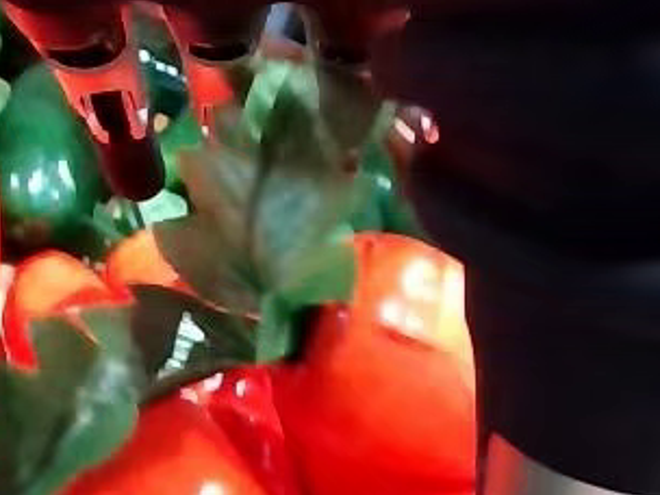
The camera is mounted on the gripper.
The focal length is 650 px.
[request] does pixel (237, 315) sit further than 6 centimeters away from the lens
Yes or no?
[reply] Yes.
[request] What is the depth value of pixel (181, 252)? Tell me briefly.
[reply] Close to 13.4 centimeters.
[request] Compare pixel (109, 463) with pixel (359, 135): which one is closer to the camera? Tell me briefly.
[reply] Pixel (109, 463) sits closer.
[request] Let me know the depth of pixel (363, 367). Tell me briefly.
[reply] Approximately 13.5 centimeters.
